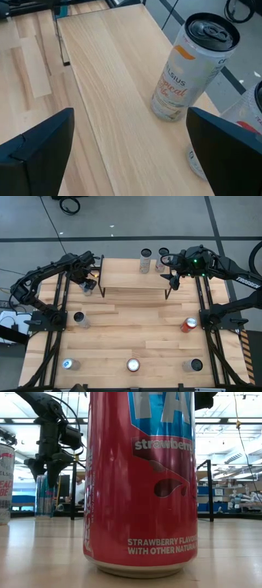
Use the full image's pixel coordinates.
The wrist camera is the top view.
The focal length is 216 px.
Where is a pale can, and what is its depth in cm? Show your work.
Location: (190, 66)
Edges: (170, 53), (211, 81)
Size in pixels = sqrt((211 - 170)**2 + (81 - 53)**2) = 50 px
Physical size ~ 5.5 cm
Distance = focal length * physical size / size in pixels = 216 * 5.5 / 50 = 23.8 cm
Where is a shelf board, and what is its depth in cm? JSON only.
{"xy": [101, 71], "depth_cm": 36.7}
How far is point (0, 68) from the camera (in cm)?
53.2
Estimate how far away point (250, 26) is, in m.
2.039
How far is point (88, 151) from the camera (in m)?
0.431
